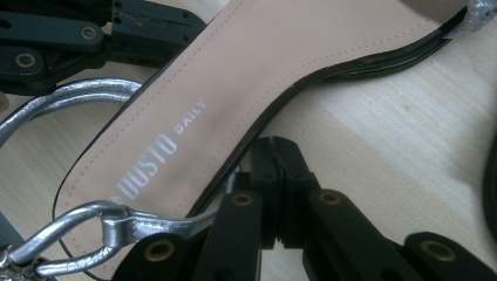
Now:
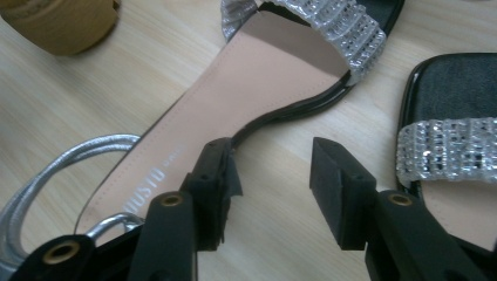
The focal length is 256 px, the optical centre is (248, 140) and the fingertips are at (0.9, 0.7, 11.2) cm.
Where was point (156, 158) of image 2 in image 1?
[165, 120]
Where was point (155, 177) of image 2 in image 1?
[163, 148]
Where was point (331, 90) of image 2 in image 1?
[421, 43]
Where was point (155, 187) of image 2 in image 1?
[163, 163]
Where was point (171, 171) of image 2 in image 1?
[186, 142]
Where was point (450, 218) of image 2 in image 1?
out of view
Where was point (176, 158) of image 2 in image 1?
[193, 123]
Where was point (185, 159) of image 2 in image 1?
[206, 127]
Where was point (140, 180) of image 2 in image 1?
[142, 150]
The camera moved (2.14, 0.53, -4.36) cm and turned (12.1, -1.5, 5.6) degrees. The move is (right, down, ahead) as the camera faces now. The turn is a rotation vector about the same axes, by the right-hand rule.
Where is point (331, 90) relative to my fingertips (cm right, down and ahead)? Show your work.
In image 1: (421, 43)
Lens distortion: small
With the camera's turn undone = (421, 43) rotated by (-12.1, 1.5, -5.6) degrees = (413, 84)
Disparity in x = 413 - 331 = 82 px
Pixels from centre = 413 - 248 = 165 px
Depth = (focal length × move right - pixels from centre × move ahead) / disparity = (256 × 2.14 - 165 × (-4.36)) / 82 = (547.84 - (-719.4)) / 82 = 1267.24 / 82 = 15.5 cm
Right of the camera = (x - centre x) × depth / focal length = (331 - 248) × 15.5 / 256 = 5.0 cm
Down from the camera = (y - centre y) × depth / focal length = (90 - 140) × 15.5 / 256 = -3.0 cm
From the fingertips = (right, down, depth) - fingertips = (5.0, -3.0, 15.5) - (0.9, 0.7, 11.2) = (4.1, -3.7, 4.3) cm
Between the fingers? no
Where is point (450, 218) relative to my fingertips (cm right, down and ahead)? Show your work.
In image 1: out of view, so can't triangulate
Depth ≈ 12.3 cm
Right of the camera ≈ 9.9 cm
Down from the camera ≈ 3.8 cm
From the fingertips = (right, down, depth) - fingertips = (9.9, 3.8, 12.3) - (0.9, 0.7, 11.2) = (9.0, 3.1, 1.1) cm
Between the fingers? no
